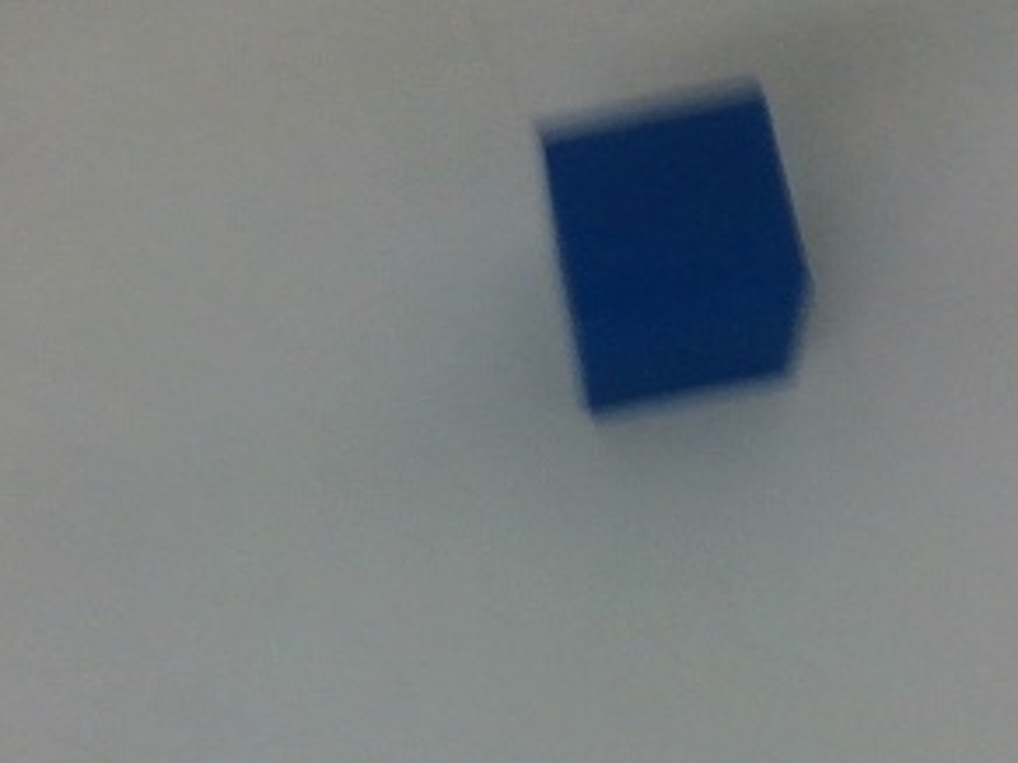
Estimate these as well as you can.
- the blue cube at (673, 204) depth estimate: 33.0 centimetres
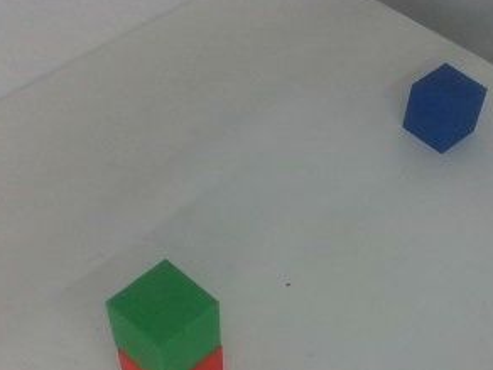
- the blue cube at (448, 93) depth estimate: 67.9 centimetres
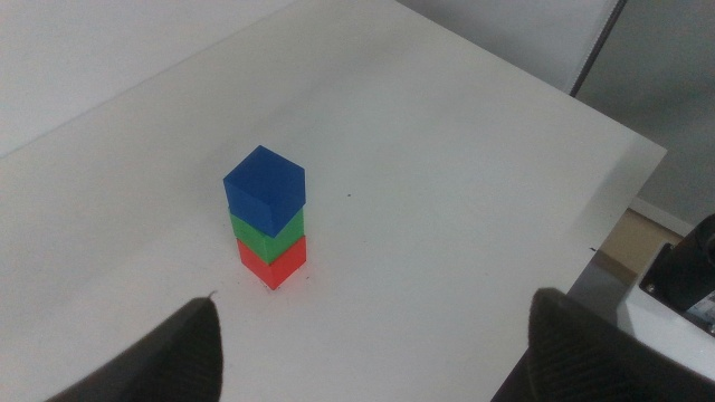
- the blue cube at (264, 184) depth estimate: 42.9 centimetres
